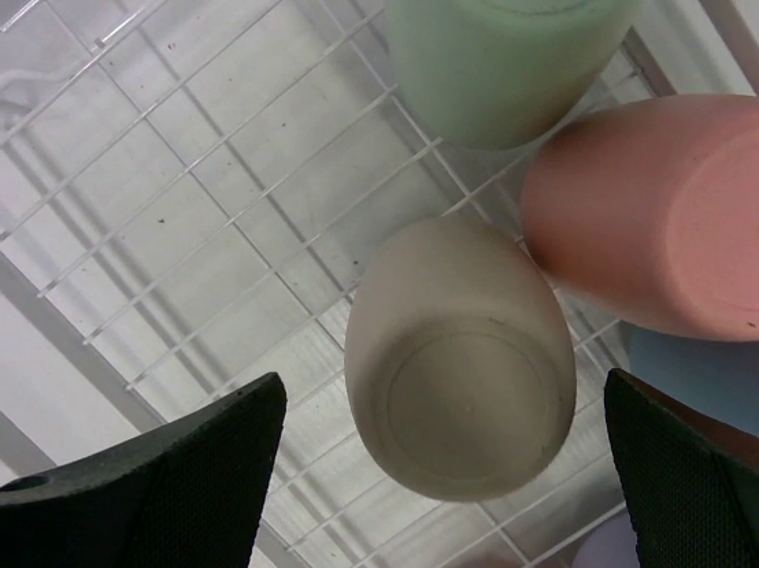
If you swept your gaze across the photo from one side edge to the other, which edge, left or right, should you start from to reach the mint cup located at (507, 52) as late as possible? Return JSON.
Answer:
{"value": "left"}
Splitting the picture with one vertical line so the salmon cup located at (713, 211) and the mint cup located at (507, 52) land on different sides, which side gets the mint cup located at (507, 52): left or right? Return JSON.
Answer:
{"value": "left"}
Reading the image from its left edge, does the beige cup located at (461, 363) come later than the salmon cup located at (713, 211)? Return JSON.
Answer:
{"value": "no"}
